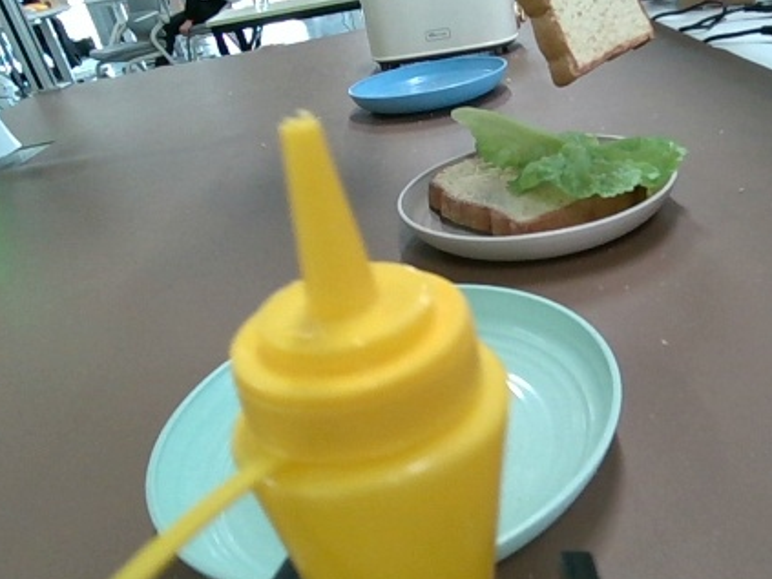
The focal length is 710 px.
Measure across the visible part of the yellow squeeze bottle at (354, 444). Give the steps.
Real size ≈ 3.8 cm
Edge pixels: (237, 457), (503, 428)
Size in pixels = √((503 - 237)² + (457 - 428)²) = 268 px
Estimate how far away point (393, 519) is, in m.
0.098
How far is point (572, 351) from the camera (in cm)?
33.1
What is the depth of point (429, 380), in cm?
9.5
